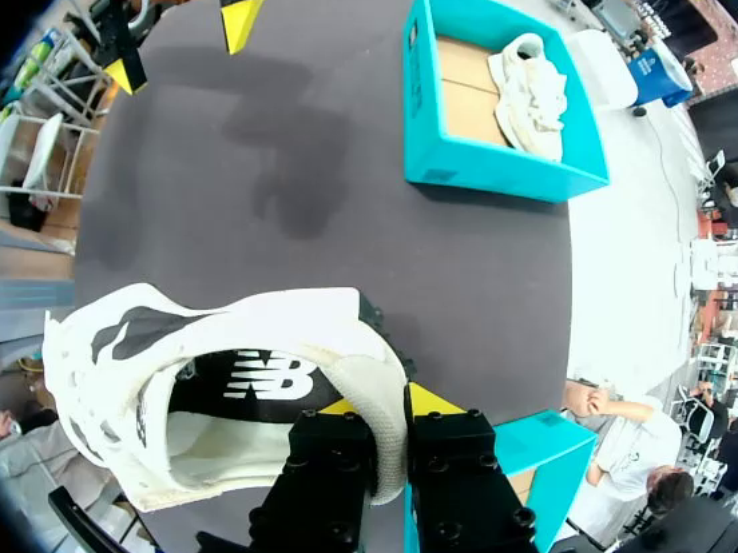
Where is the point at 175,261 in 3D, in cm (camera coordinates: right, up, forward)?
(-29.2, 2.4, 35.2)

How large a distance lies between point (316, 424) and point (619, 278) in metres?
2.206

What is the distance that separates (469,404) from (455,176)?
0.354 m

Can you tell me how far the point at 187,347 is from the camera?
0.285ft

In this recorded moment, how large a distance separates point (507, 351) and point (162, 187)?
0.629m

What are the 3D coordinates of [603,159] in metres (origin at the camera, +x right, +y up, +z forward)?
(0.363, 0.190, 0.299)

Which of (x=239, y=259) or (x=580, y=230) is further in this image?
(x=580, y=230)

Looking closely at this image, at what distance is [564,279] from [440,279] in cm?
26.2

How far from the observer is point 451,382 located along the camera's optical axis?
401 millimetres

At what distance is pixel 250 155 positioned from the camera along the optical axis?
1.213 feet

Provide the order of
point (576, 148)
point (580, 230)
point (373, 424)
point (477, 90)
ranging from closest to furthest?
point (373, 424), point (576, 148), point (477, 90), point (580, 230)

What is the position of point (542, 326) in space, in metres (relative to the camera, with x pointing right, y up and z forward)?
(0.304, -0.089, 0.426)

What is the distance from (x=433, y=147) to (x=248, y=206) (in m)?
0.262

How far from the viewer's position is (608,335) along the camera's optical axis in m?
1.375

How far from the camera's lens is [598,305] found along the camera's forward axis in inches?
53.65

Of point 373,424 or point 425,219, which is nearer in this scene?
point 373,424

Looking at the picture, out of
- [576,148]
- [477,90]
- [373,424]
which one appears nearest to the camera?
[373,424]

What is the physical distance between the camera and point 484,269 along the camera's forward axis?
1.350 ft

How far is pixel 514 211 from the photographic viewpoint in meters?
0.421

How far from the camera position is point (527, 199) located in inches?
16.79

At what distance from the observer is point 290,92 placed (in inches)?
14.88

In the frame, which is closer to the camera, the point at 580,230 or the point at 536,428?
the point at 536,428

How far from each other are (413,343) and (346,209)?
214 mm
